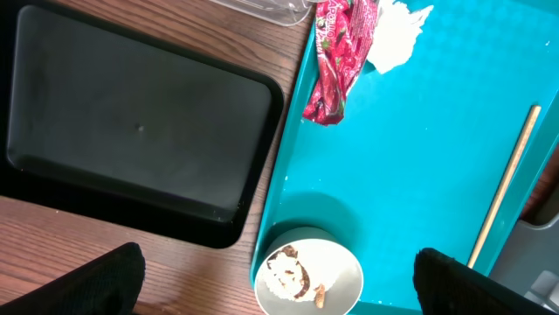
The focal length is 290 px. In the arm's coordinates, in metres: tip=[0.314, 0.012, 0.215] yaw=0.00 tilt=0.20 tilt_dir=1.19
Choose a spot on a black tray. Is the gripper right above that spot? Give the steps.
Black tray: at (138, 121)
Spot straight below the gripper: (264, 136)
Error right in the picture: about -0.131 m
Error up in the picture: about 0.016 m
Picture right, in the arm's axes = (cos(yaw), sin(yaw)) = (cos(0.00), sin(0.00)) = (1.000, 0.000)
Picture up, in the arm's axes = (-sin(yaw), cos(yaw)) = (0.000, 1.000)
Move = error right * picture right + error up * picture up = -0.131 * (1.000, 0.000) + 0.016 * (0.000, 1.000) = (-0.131, 0.016) m
Goal = tip + move = (0.314, 0.012) + (-0.131, 0.016) = (0.183, 0.028) m
Length of the move = sqrt((-0.131)^2 + 0.016^2) = 0.132 m
Lined up (within 0.02 m)? 0.132 >= 0.02, so no
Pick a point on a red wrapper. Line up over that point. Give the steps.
Red wrapper: at (346, 17)
Spot straight below the gripper: (264, 136)
Error right in the picture: about 0.074 m
Error up in the picture: about 0.113 m
Picture right, in the arm's axes = (cos(yaw), sin(yaw)) = (cos(0.00), sin(0.00)) = (1.000, 0.000)
Picture up, in the arm's axes = (-sin(yaw), cos(yaw)) = (0.000, 1.000)
Move = error right * picture right + error up * picture up = 0.074 * (1.000, 0.000) + 0.113 * (0.000, 1.000) = (0.074, 0.113) m
Goal = tip + move = (0.314, 0.012) + (0.074, 0.113) = (0.388, 0.125) m
Length of the move = sqrt(0.074^2 + 0.113^2) = 0.135 m
Lined up already (within 0.02 m)? 0.135 >= 0.02, so no
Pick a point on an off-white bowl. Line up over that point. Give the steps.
Off-white bowl: at (309, 239)
Spot straight below the gripper: (264, 136)
Error right in the picture: about 0.048 m
Error up in the picture: about -0.108 m
Picture right, in the arm's axes = (cos(yaw), sin(yaw)) = (cos(0.00), sin(0.00)) = (1.000, 0.000)
Picture up, in the arm's axes = (-sin(yaw), cos(yaw)) = (0.000, 1.000)
Move = error right * picture right + error up * picture up = 0.048 * (1.000, 0.000) + (-0.108) * (0.000, 1.000) = (0.048, -0.108) m
Goal = tip + move = (0.314, 0.012) + (0.048, -0.108) = (0.362, -0.096) m
Length of the move = sqrt(0.048^2 + (-0.108)^2) = 0.118 m
Lined up already (within 0.02 m)? 0.118 >= 0.02, so no
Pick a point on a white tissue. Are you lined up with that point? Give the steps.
White tissue: at (400, 23)
Spot straight below the gripper: (264, 136)
Error right in the picture: about 0.122 m
Error up in the picture: about 0.108 m
Picture right, in the arm's axes = (cos(yaw), sin(yaw)) = (cos(0.00), sin(0.00)) = (1.000, 0.000)
Picture up, in the arm's axes = (-sin(yaw), cos(yaw)) = (0.000, 1.000)
Move = error right * picture right + error up * picture up = 0.122 * (1.000, 0.000) + 0.108 * (0.000, 1.000) = (0.122, 0.108) m
Goal = tip + move = (0.314, 0.012) + (0.122, 0.108) = (0.436, 0.120) m
Length of the move = sqrt(0.122^2 + 0.108^2) = 0.163 m
Lined up (within 0.02 m)? 0.163 >= 0.02, so no
